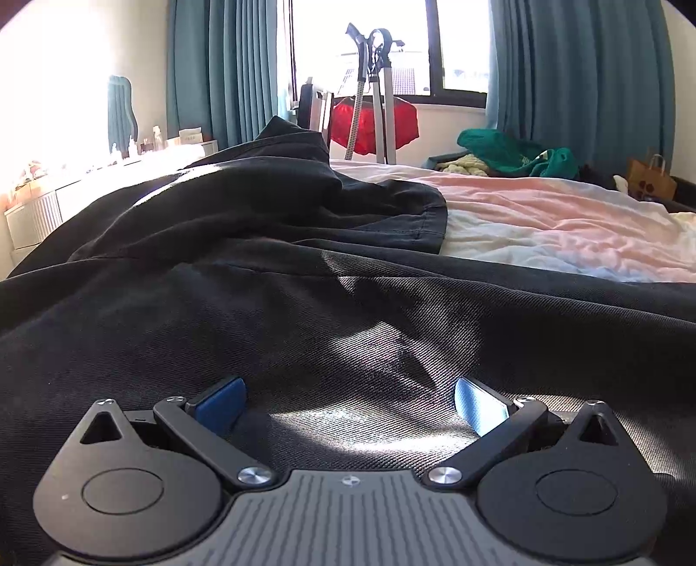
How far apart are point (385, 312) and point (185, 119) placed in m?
2.09

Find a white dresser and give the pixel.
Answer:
(109, 187)

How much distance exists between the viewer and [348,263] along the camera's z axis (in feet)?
0.67

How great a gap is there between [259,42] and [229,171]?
5.592 feet

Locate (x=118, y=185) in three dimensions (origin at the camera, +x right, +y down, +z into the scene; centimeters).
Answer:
(-91.9, -46.3, 96.8)

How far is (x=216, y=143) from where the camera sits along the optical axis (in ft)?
5.18

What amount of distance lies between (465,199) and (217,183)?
34.4 cm

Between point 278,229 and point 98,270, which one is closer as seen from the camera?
point 98,270

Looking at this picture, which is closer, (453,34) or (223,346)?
(223,346)

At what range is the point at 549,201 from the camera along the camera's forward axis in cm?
43.8

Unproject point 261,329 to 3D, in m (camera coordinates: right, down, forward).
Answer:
(-0.050, 0.015, 0.175)

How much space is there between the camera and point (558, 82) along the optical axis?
1.14 m

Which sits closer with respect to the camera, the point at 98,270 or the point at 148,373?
the point at 148,373

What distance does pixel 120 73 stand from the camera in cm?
107.3

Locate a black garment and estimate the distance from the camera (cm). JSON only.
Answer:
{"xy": [270, 279], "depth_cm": 20.4}

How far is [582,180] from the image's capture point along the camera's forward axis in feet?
3.42

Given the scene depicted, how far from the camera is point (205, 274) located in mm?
207

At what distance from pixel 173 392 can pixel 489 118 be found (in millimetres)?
1758

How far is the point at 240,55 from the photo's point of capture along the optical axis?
53.32 inches
